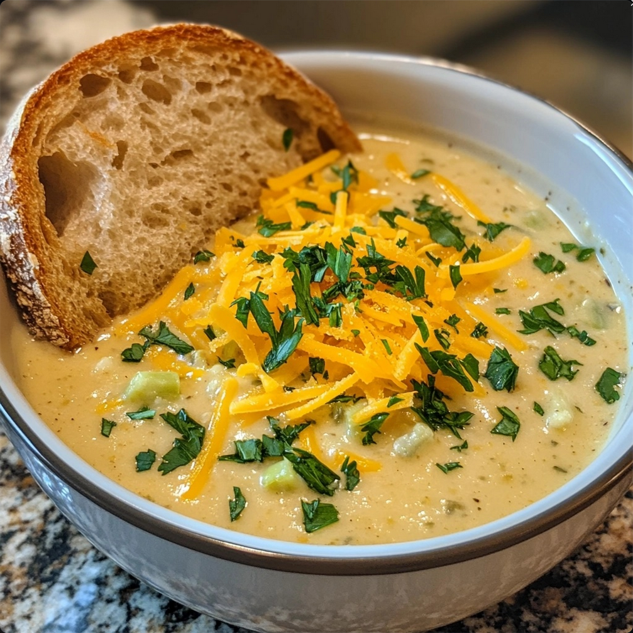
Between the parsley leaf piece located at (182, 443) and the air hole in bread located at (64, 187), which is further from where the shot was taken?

the air hole in bread

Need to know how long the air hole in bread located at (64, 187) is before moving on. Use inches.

~0.9in

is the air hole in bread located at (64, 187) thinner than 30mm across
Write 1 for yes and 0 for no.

1

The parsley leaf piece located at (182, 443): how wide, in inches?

~0.5in

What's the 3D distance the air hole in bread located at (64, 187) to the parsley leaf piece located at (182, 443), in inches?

~3.3in

